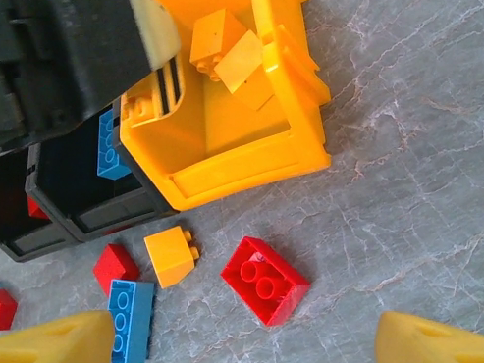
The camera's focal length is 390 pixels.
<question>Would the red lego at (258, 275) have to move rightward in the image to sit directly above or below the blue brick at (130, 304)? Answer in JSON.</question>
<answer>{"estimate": "no"}</answer>
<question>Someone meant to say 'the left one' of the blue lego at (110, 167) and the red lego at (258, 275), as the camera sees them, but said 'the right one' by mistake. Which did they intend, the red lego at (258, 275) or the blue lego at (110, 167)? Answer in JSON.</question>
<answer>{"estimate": "the blue lego"}</answer>
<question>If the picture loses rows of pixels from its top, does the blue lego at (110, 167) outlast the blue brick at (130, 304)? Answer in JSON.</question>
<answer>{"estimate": "no"}</answer>
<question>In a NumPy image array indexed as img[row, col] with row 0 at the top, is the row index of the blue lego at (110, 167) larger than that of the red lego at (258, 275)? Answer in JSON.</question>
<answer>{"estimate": "no"}</answer>
